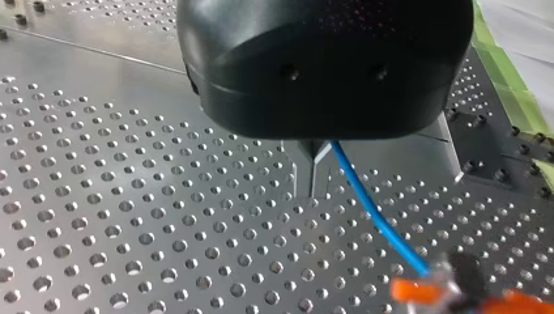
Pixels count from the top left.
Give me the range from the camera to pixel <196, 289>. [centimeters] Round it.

Approx. 22 cm.

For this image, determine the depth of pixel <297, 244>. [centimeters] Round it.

Approx. 26 cm.

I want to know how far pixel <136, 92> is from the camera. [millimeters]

Approx. 333 mm.

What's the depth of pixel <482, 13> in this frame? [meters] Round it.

Approx. 0.68 m.

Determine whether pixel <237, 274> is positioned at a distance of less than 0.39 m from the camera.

Yep.

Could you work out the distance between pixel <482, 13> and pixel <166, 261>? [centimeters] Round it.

Approx. 68 cm.

